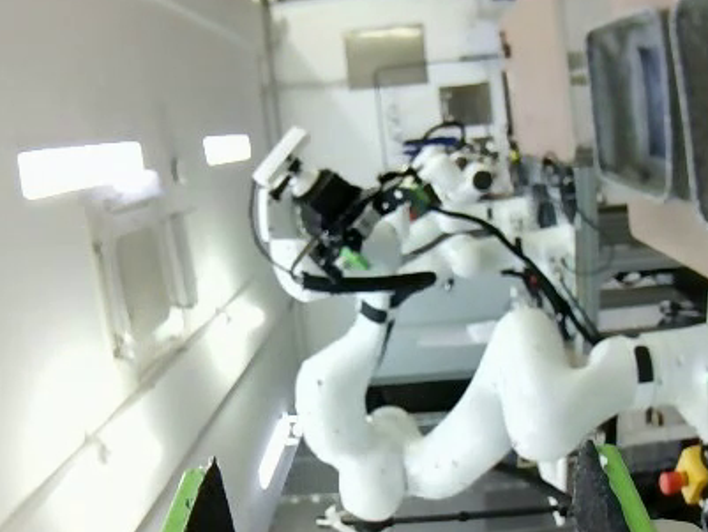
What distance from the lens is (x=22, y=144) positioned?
2.224 meters

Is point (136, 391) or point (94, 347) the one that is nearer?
point (94, 347)

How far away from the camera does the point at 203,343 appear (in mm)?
3814

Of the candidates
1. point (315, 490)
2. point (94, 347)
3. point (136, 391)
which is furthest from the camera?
point (315, 490)

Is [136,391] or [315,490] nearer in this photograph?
[136,391]

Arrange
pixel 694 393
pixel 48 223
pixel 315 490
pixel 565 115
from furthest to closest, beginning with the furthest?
1. pixel 315 490
2. pixel 48 223
3. pixel 565 115
4. pixel 694 393

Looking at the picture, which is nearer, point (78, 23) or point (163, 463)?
point (78, 23)

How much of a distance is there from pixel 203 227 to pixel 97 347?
1560 mm

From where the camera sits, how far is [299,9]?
6.231 metres

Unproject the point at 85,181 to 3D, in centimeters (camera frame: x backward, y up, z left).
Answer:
(-267.7, 38.3, 118.2)

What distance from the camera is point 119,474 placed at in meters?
2.604

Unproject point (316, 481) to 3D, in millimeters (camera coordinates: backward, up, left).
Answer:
(-4645, -1604, 281)

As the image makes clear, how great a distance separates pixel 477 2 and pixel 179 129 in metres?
3.696

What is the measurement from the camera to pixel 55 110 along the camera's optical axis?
2.473 m

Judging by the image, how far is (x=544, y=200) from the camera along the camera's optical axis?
2.219 metres

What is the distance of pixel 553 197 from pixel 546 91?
0.353 m

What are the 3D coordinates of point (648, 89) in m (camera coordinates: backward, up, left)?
(-0.831, 0.255, -0.415)

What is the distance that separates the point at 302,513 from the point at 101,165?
2.784 metres

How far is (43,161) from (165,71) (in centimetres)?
149.8

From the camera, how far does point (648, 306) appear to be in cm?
217.1

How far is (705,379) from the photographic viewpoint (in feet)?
2.705

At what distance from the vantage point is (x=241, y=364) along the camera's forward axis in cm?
442.5

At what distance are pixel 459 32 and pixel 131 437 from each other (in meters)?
5.026
